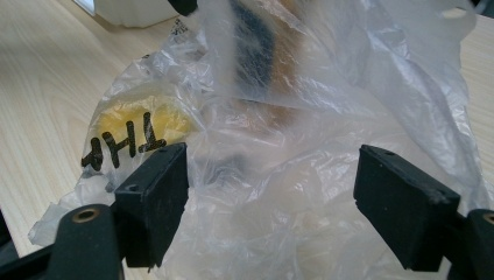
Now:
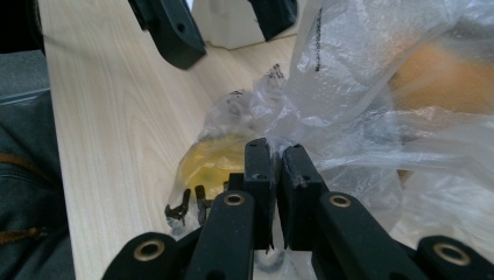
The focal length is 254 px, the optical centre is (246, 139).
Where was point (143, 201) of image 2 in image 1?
[73, 160]
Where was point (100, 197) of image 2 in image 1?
[27, 167]
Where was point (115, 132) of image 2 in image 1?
[36, 113]
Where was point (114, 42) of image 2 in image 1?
[22, 41]
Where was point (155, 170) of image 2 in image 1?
[82, 134]
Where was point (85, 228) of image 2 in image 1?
[14, 194]
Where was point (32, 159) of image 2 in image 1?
out of view
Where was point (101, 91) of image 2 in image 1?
[15, 83]
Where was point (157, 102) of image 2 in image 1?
[77, 81]
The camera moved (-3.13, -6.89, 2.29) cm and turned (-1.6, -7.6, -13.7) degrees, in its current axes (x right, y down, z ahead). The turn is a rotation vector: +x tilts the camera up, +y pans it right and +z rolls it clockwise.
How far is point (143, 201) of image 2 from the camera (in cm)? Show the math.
In image 1: (73, 160)
Lens distortion: small
Corrected for the turn = (73, 160) rotated by (1.6, 7.6, 13.7) degrees = (119, 117)
Disparity in y = 117 − 201 = -84 px
Pixels from centre = 117 − 139 = -22 px
Depth = (focal length × move down − pixels from centre × move ahead) ÷ disparity = (254 × (-6.89) − (-22) × 2.29) ÷ (-84) = (-1750.06 − (-50.38)) ÷ (-84) = -1699.68 ÷ (-84) = 20.2 cm
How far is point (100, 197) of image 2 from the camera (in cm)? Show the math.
In image 1: (27, 167)
Lens distortion: small
Corrected for the turn = (27, 167) rotated by (1.6, 7.6, 13.7) degrees = (80, 114)
Disparity in y = 114 − 197 = -83 px
Pixels from centre = 114 − 139 = -25 px
Depth = (focal length × move down − pixels from centre × move ahead) ÷ disparity = (254 × (-6.89) − (-25) × 2.29) ÷ (-83) = (-1750.06 − (-57.25)) ÷ (-83) = -1692.81 ÷ (-83) = 20.4 cm
